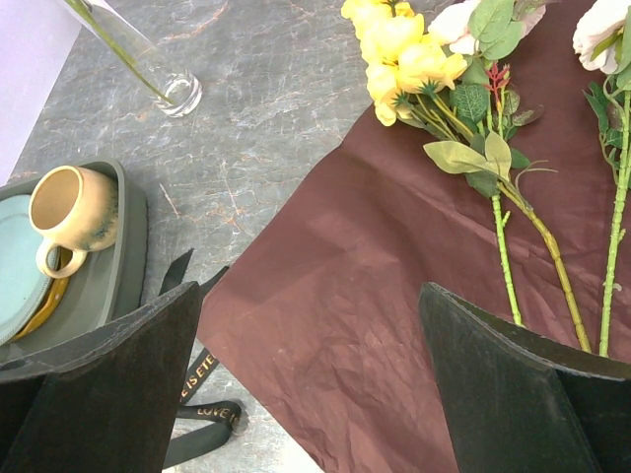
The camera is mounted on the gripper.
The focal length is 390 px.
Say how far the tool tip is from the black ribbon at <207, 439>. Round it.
about 0.31 meters
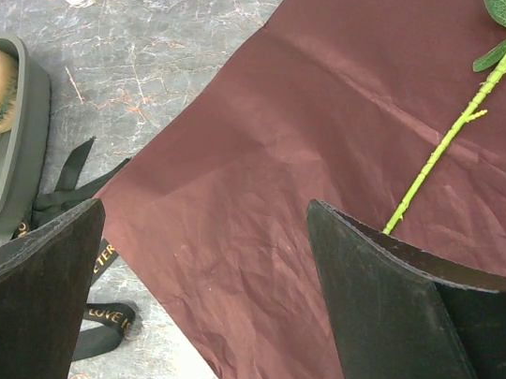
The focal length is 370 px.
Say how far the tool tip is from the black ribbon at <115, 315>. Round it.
about 0.23 meters
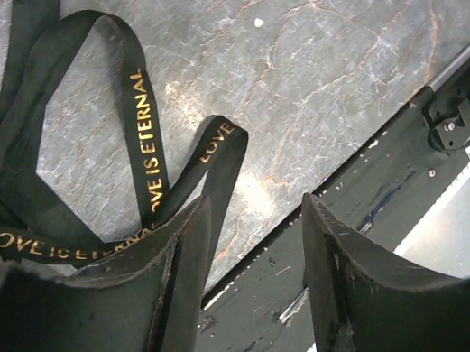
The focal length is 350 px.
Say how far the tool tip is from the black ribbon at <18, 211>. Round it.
about 0.17 meters
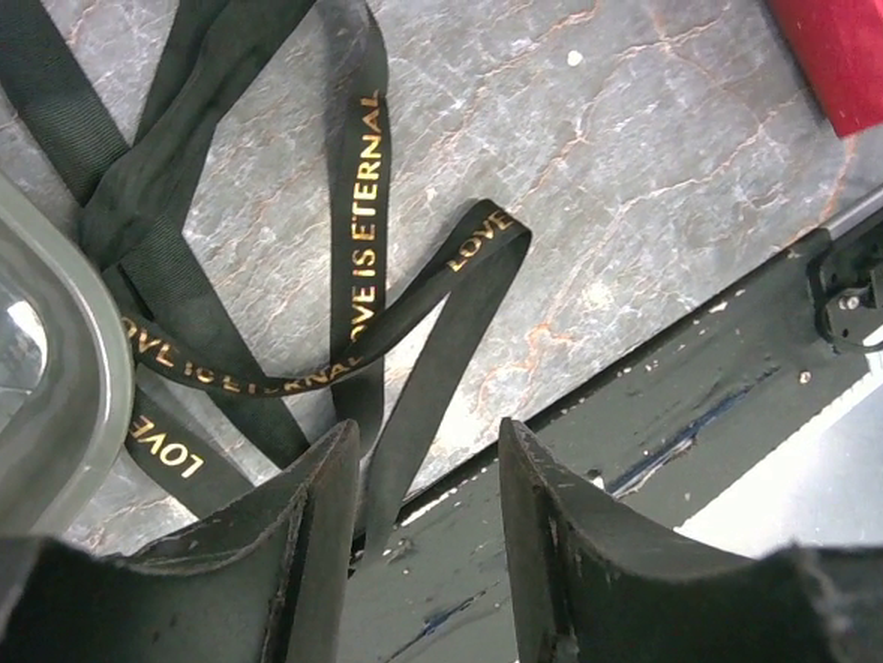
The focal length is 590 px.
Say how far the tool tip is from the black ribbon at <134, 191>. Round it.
about 0.15 meters
